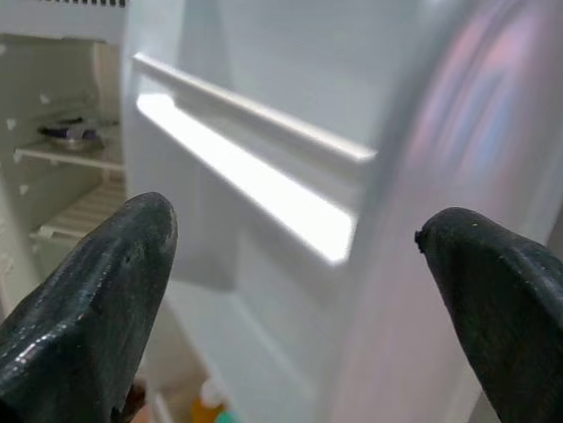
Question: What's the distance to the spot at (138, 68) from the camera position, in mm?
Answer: 371 millimeters

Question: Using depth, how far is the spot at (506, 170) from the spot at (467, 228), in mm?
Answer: 71 millimeters

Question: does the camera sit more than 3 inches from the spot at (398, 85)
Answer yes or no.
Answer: yes

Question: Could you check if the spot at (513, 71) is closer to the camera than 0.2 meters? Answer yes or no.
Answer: yes

